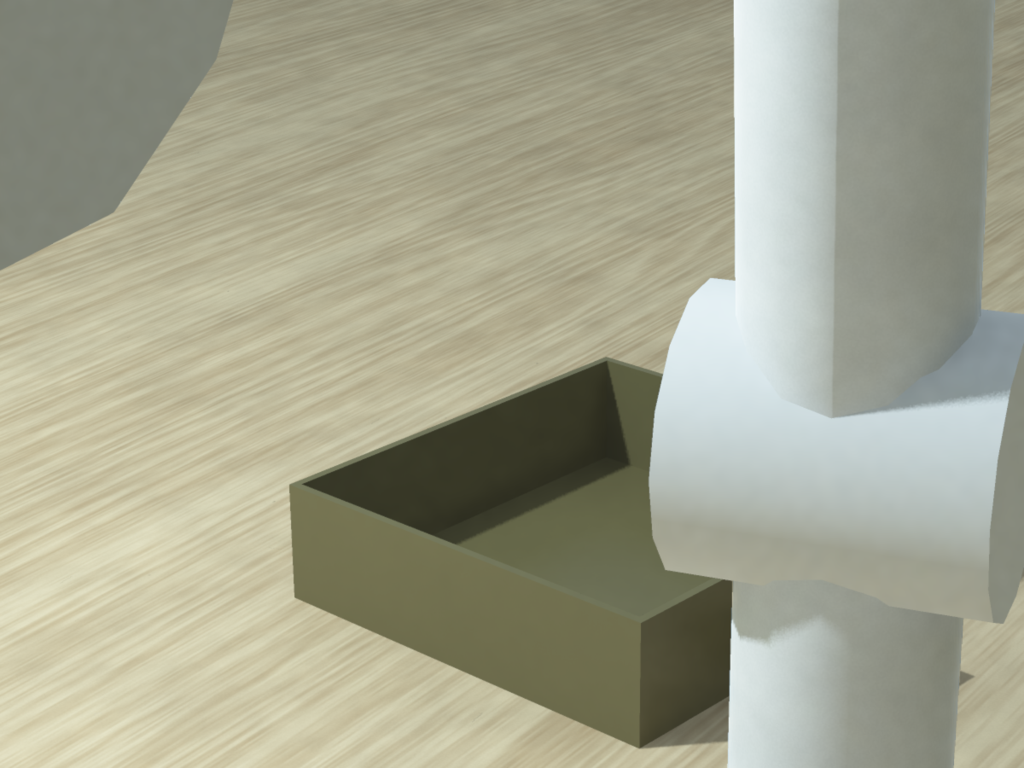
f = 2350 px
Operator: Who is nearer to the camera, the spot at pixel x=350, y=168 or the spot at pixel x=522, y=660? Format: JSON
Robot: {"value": "spot at pixel x=522, y=660"}
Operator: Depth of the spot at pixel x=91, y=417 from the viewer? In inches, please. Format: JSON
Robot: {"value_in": 52.3}
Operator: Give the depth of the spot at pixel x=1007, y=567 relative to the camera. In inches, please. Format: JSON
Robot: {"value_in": 30.0}
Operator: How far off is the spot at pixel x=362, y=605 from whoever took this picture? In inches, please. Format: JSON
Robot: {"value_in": 42.5}
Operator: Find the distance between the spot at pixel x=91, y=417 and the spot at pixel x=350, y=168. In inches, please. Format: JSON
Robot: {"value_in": 20.5}
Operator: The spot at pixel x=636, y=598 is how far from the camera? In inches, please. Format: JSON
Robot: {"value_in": 43.4}
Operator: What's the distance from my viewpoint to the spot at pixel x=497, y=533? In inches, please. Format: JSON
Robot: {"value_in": 46.1}
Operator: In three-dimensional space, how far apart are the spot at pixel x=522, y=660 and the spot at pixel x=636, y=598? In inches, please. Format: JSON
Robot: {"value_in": 4.1}
